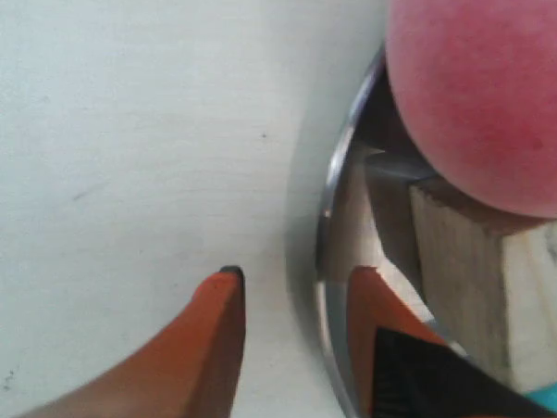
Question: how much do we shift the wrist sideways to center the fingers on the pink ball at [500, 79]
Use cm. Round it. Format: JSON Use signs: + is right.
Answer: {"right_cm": 4}

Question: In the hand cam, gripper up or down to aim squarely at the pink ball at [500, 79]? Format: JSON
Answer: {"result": "up"}

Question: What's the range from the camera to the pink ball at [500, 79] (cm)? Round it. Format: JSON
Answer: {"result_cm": 9}

